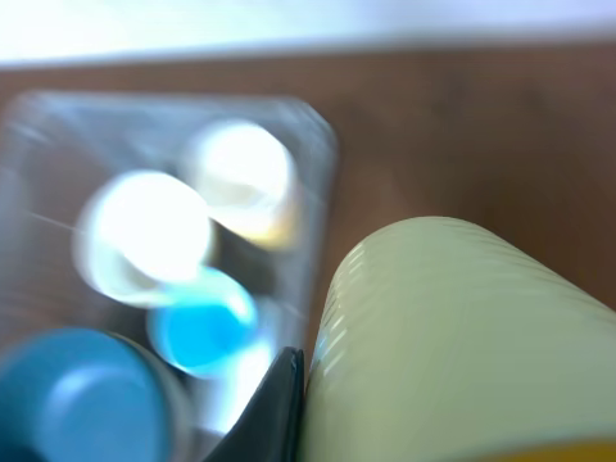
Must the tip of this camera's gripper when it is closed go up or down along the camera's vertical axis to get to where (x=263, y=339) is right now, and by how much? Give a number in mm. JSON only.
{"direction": "down", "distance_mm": 69}

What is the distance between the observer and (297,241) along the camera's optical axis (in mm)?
419

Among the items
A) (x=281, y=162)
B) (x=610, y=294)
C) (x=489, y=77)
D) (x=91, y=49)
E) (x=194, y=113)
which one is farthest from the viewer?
(x=91, y=49)

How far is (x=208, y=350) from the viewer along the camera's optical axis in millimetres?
297

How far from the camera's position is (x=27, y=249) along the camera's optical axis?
0.371 m

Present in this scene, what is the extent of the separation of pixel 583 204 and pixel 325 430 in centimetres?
42.5

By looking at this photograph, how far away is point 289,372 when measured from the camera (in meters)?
0.082

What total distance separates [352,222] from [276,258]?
0.279ft

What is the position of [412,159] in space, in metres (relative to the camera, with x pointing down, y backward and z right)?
(-0.075, -0.439, 0.110)

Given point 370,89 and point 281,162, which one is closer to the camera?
point 281,162

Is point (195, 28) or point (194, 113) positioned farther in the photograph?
point (195, 28)

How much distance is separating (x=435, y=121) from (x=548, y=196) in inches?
5.38

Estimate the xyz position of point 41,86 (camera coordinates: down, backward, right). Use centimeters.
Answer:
(-19.8, -56.1, -36.4)

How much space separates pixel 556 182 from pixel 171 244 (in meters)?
0.375

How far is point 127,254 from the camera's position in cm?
39.4

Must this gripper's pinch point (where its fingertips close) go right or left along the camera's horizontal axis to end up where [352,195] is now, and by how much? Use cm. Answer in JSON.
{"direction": "right", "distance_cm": 4.7}

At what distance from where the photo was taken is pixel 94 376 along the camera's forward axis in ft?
1.209

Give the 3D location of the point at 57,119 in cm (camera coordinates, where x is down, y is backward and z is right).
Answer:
(-9.7, -36.0, -22.0)

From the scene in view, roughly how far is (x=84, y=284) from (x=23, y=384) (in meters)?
0.129

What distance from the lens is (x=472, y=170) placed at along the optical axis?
16.71 inches

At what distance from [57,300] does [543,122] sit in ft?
1.807

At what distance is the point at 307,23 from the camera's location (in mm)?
468

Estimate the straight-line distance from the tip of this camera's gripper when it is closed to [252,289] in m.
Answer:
0.325

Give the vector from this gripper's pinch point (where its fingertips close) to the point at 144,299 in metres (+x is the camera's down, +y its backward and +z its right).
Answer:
(0.027, -0.274, -0.145)

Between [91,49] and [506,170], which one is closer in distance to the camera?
[506,170]

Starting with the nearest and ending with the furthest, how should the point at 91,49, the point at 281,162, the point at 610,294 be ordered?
the point at 281,162 → the point at 610,294 → the point at 91,49

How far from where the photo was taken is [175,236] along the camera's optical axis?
15.08 inches
